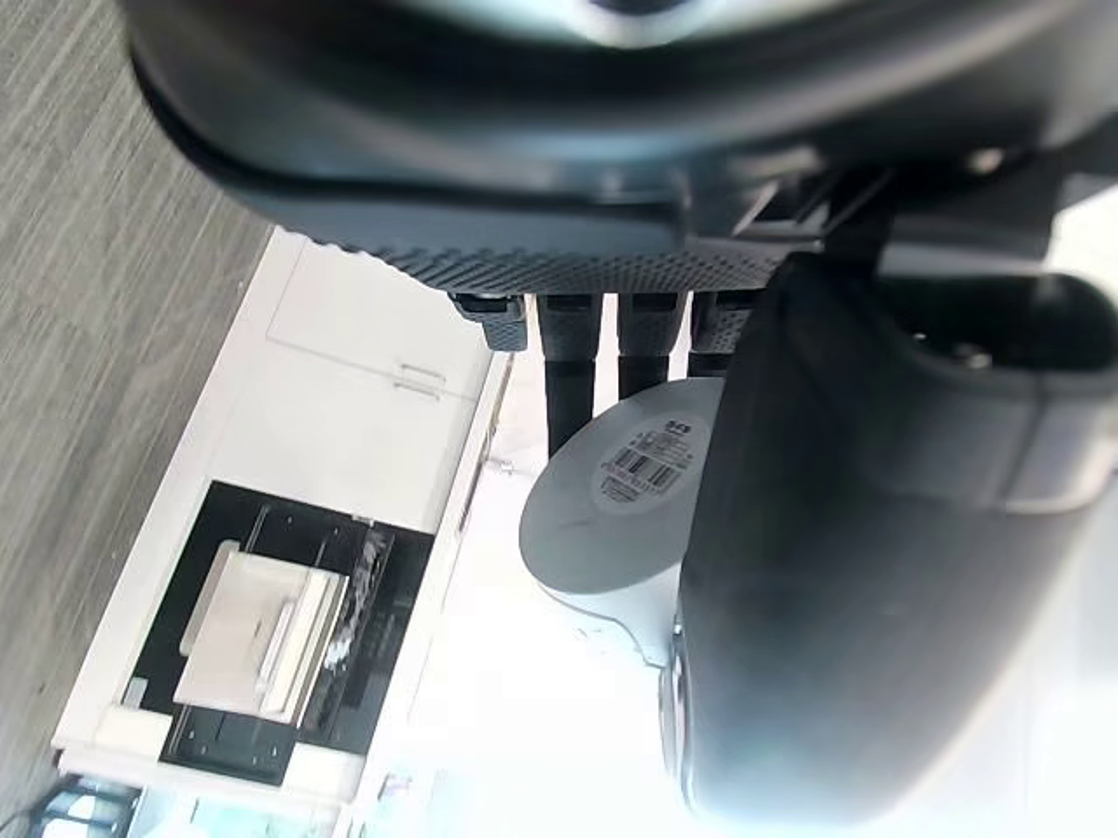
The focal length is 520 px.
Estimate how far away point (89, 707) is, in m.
1.240
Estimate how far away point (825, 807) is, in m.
0.065
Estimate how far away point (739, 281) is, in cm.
7.8
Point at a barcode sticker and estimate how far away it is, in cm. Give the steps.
Location: (650, 463)
Endpoints: (597, 505), (704, 423)
Span in the image = sqrt((704 - 597)^2 + (505 - 423)^2) = 135 px
Physical span ≈ 3.0 cm
Depth = focal length * physical span / span in the image = 520 * 3.0 / 135 = 11.6 cm
